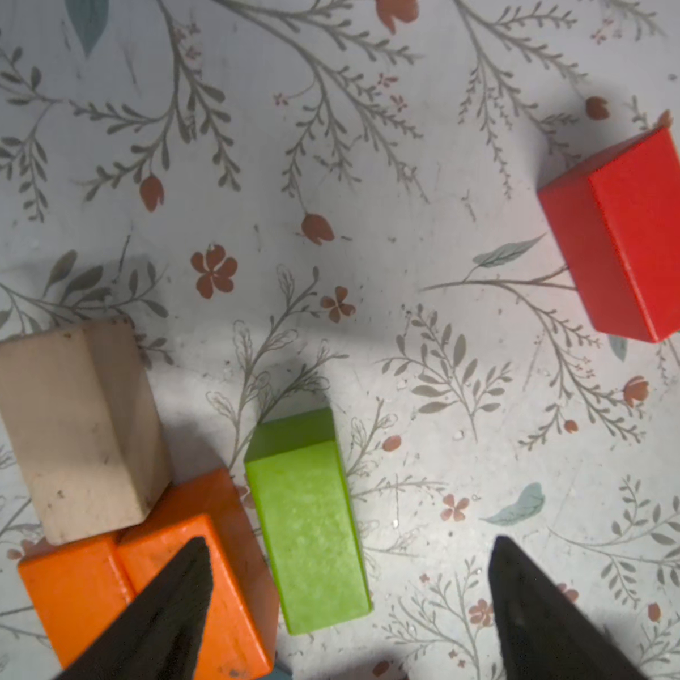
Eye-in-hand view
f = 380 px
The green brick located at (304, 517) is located 0.029 meters from the end effector's fingertips.
